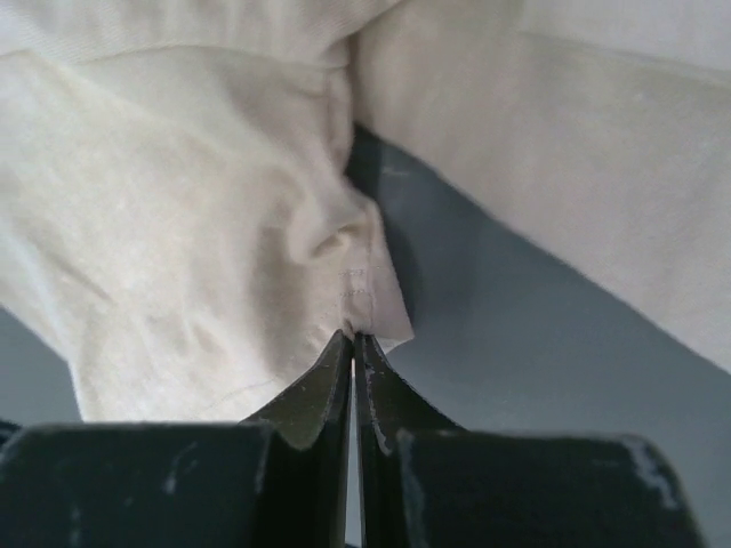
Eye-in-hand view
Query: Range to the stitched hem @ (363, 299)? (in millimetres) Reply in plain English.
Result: Depth: 145 millimeters.
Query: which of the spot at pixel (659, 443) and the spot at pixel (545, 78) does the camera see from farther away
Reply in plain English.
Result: Probably the spot at pixel (659, 443).
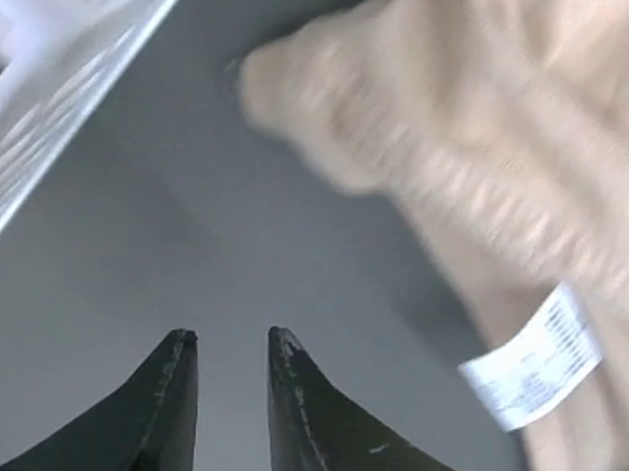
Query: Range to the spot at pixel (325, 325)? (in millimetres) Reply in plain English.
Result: Depth: 202 millimeters.
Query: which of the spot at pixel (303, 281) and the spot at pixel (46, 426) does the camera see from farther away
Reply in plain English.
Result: Probably the spot at pixel (46, 426).
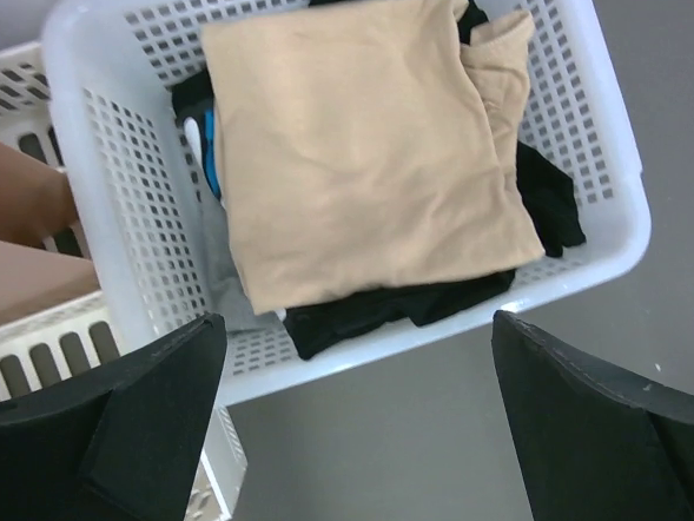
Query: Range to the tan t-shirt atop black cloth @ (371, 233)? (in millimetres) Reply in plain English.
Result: Depth: 317 millimeters.
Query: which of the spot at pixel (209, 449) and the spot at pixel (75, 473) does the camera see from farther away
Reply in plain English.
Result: Probably the spot at pixel (209, 449).
